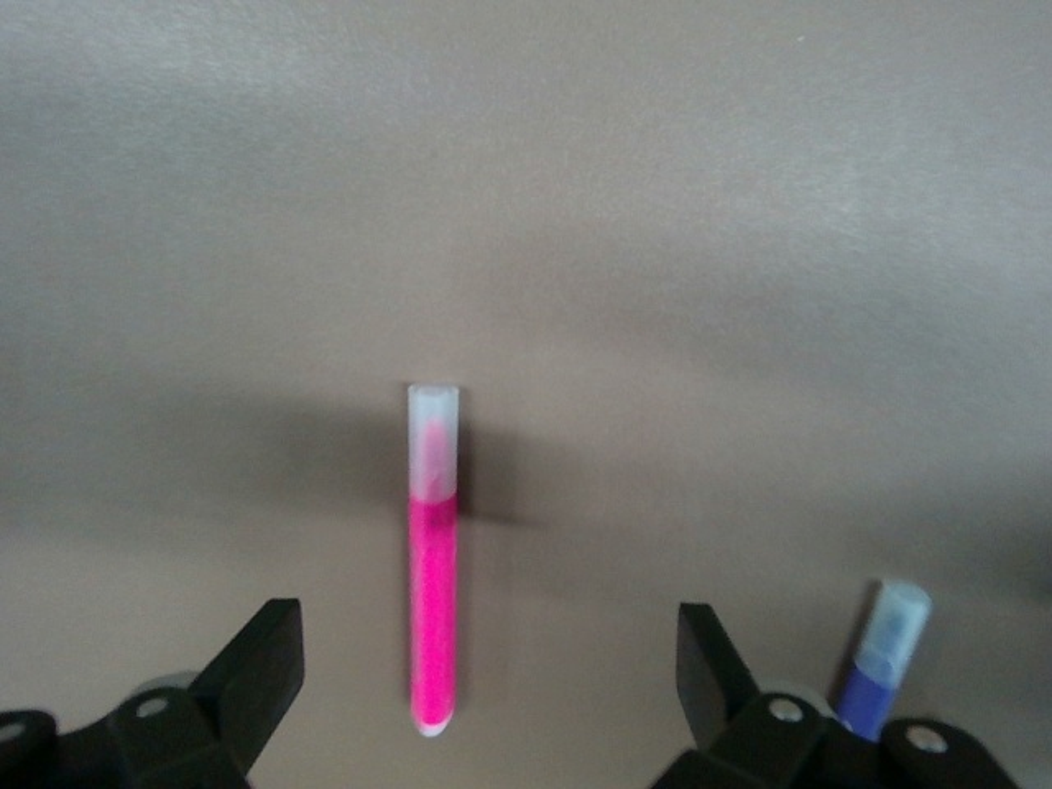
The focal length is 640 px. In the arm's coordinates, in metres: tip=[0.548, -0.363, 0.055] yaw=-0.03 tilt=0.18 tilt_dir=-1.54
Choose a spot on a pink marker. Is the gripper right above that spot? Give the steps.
Pink marker: at (433, 566)
Going straight down, the gripper lands at: (498, 539)
Offset right in the image ≈ -0.022 m
Offset up in the image ≈ -0.006 m
Image right, in the arm's axes = (cos(yaw), sin(yaw)) = (cos(-0.03), sin(-0.03)) = (1.000, -0.030)
Image up, in the arm's axes = (-sin(yaw), cos(yaw)) = (0.030, 1.000)
Move = offset right × image right + offset up × image up = -0.022 × (1.000, -0.030) + (-0.006) × (0.030, 1.000) = (-0.022, -0.005) m
New position = tip + move = (0.548, -0.363) + (-0.022, -0.005) = (0.526, -0.368) m
Distance to move = √((-0.022)² + (-0.005)²) = 0.023 m
Lined up (within 0.02 m)? 0.023 ≥ 0.02, so no
